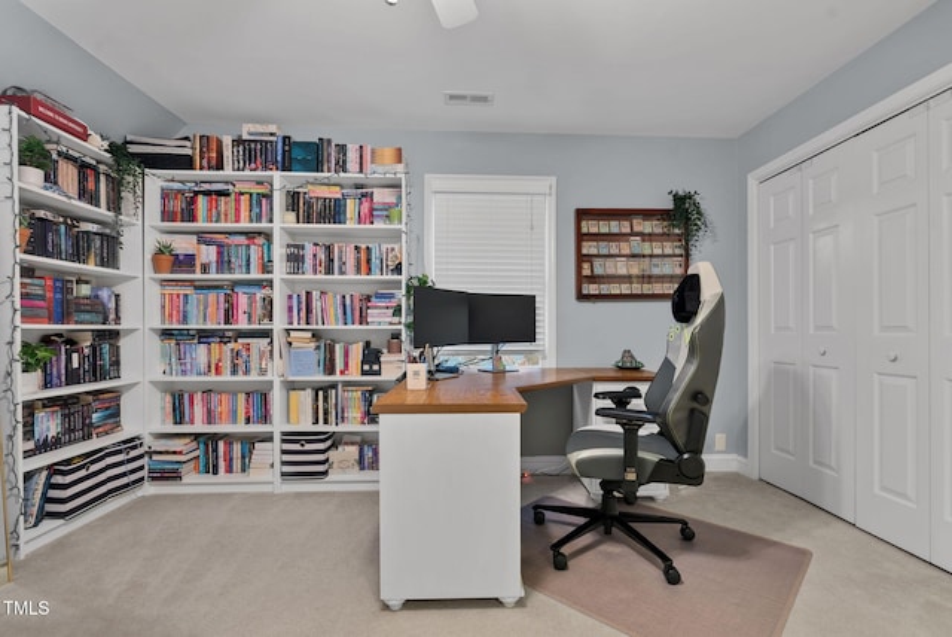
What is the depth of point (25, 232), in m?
2.17
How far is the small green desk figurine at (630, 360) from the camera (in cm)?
320.5
